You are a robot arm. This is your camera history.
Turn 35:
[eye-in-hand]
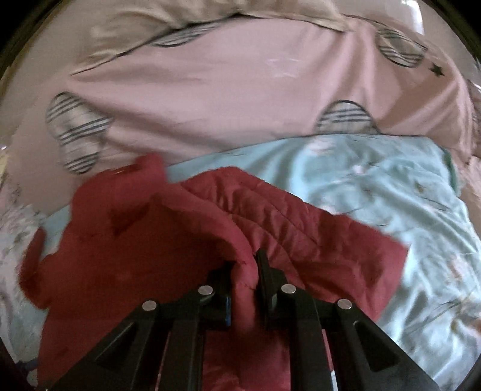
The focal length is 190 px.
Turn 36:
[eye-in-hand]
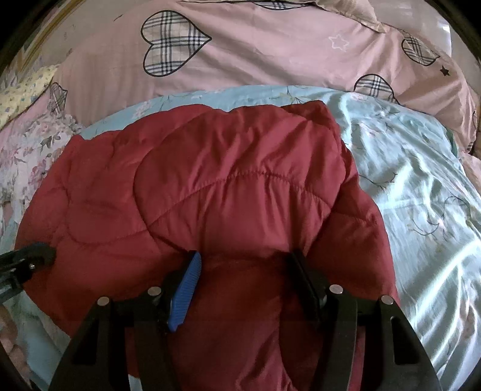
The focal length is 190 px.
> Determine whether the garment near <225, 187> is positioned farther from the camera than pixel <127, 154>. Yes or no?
no
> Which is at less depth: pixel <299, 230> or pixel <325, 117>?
pixel <299, 230>
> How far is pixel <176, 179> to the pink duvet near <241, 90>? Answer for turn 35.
19.1 cm
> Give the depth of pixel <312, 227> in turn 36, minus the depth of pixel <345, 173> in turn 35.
-13.6 cm
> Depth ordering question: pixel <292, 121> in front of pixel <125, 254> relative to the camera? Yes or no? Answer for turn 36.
no
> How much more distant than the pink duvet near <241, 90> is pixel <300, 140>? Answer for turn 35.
4.5 cm
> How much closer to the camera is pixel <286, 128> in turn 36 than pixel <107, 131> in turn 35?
10.7 cm
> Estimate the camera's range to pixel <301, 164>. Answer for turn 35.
26.7 cm
